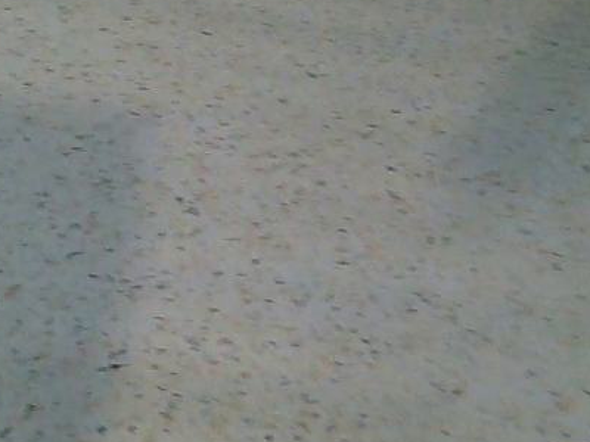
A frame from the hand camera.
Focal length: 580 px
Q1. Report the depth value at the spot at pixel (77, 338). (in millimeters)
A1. 176 mm

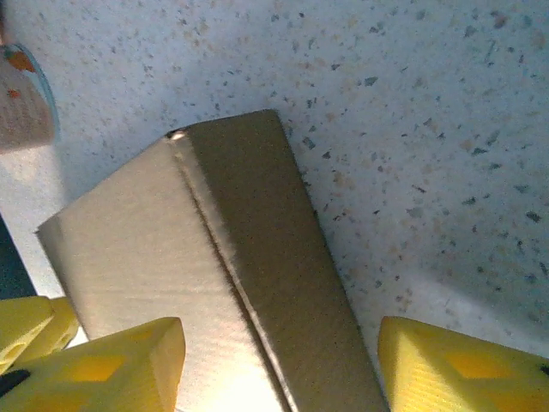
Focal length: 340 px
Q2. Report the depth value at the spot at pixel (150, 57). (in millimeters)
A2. 150 mm

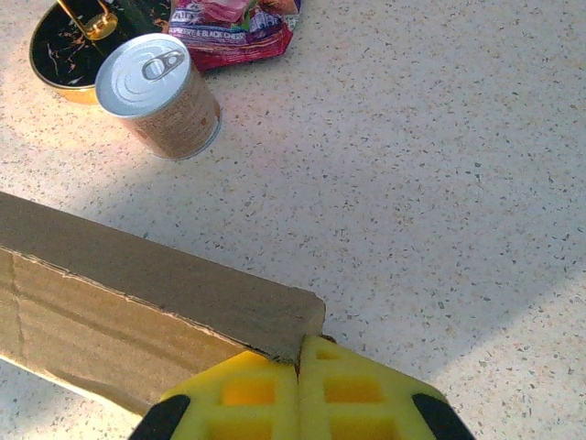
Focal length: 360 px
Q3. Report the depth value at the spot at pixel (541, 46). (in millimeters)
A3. 282 mm

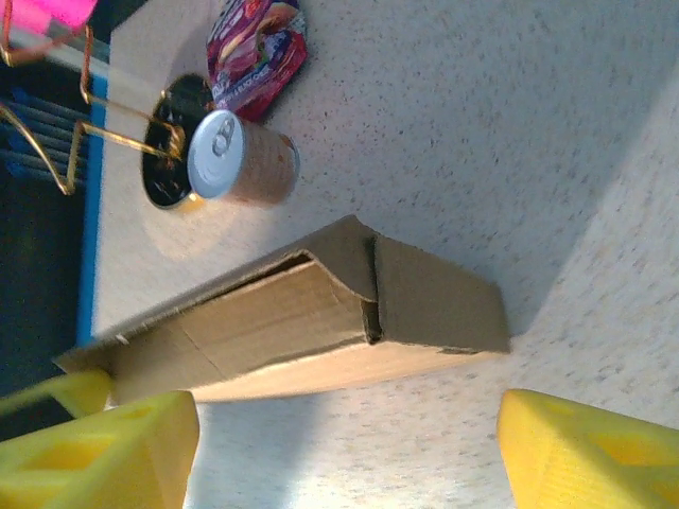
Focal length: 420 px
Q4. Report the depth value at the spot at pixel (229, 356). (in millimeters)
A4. 183 mm

